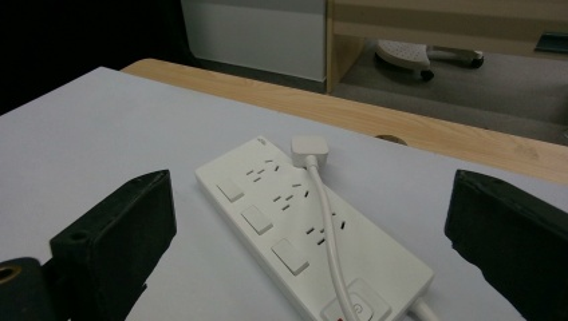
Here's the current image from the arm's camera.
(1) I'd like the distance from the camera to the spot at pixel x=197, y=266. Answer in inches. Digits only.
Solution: 9.6
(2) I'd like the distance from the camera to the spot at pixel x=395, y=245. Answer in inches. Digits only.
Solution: 8.6
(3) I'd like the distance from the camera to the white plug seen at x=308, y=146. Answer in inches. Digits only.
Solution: 11.2
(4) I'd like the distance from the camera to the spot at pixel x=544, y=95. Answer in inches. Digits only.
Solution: 55.6
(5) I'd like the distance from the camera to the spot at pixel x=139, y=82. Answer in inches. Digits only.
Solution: 19.7
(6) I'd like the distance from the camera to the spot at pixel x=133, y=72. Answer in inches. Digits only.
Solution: 22.7
